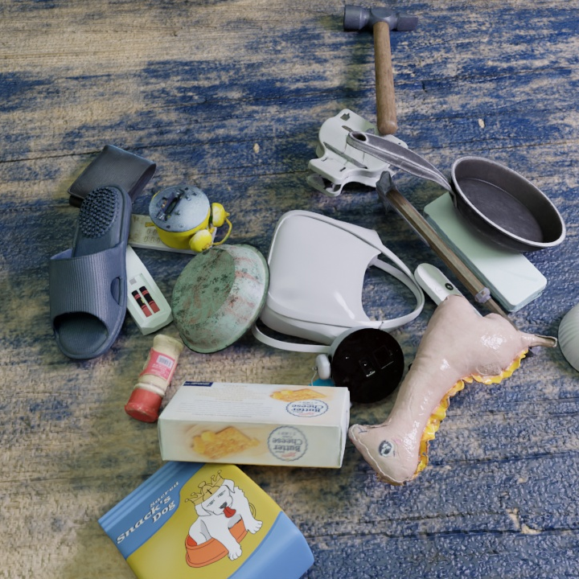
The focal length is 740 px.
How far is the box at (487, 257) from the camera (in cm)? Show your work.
Edges: (439, 195), (532, 301)
Real size ≈ 19.7 cm
Size in the image = √((532 − 439)² + (301 − 195)²) = 141 px
Distance from the camera = focal length × real size ÷ size in the image = 740 × 19.7 ÷ 141 = 103.4 cm
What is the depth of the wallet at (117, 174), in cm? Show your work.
Edges: (76, 178), (151, 178)
Real size ≈ 11.1 cm
Size in the image = 151 − 76 = 75 px
Distance from the camera = focal length × real size ÷ size in the image = 740 × 11.1 ÷ 75 = 109.5 cm
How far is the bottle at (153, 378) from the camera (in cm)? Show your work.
Edges: (168, 335), (138, 420)
Real size ≈ 11.3 cm
Size in the image = √((168 − 138)² + (420 − 335)²) = 90 px
Distance from the camera = focal length × real size ÷ size in the image = 740 × 11.3 ÷ 90 = 92.9 cm
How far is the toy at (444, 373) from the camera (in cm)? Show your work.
Edges: (361, 454), (507, 319)
Real size ≈ 23.8 cm
Size in the image = √((507 − 361)² + (454 − 319)²) = 199 px
Distance from the camera = focal length × real size ÷ size in the image = 740 × 23.8 ÷ 199 = 88.5 cm
